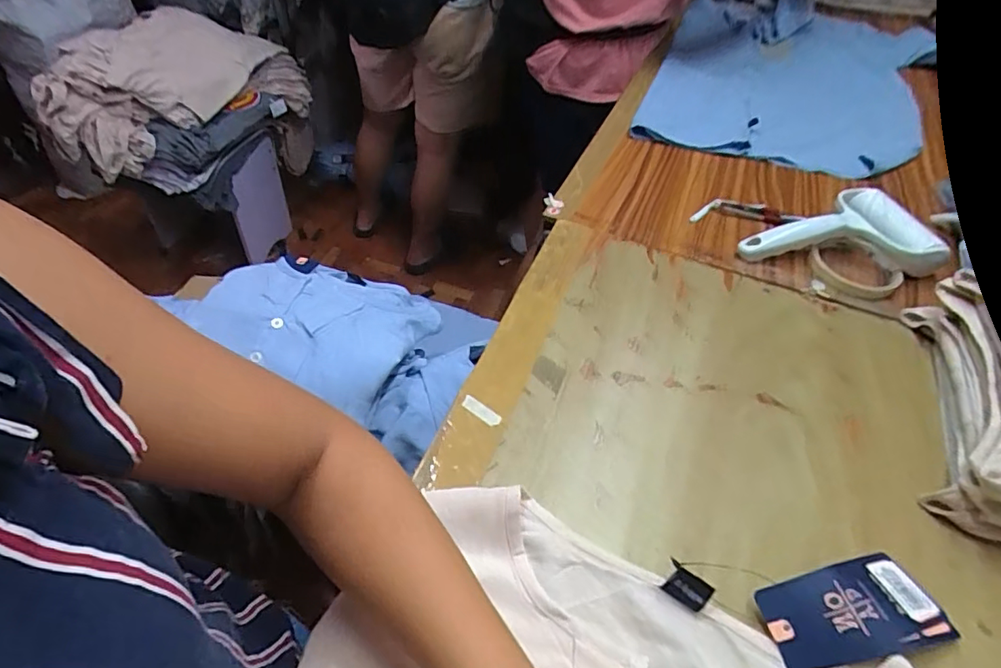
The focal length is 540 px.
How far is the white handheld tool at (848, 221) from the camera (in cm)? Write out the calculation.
Opposite edges: (740, 242), (950, 261)
True span across the view ~ 22.8 cm
Span in the image = sqrt((950 - 740)**2 + (261 - 242)**2) = 211 px
Depth = focal length * true span / span in the image = 540 * 22.8 / 211 = 58.4 cm
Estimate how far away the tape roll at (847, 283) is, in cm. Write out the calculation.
Opposite edges: (814, 246), (893, 294)
True span across the view ~ 9.7 cm
Span in the image = sqrt((893 - 814)**2 + (294 - 246)**2) = 92 px
Depth = focal length * true span / span in the image = 540 * 9.7 / 92 = 56.9 cm
